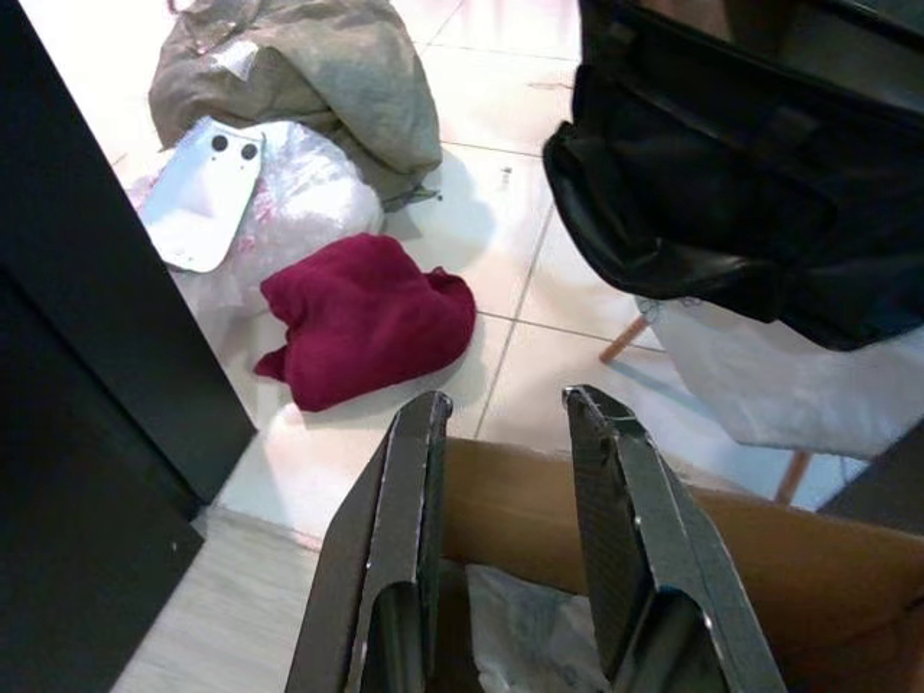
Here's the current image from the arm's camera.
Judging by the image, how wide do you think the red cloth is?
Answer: 32.7 cm
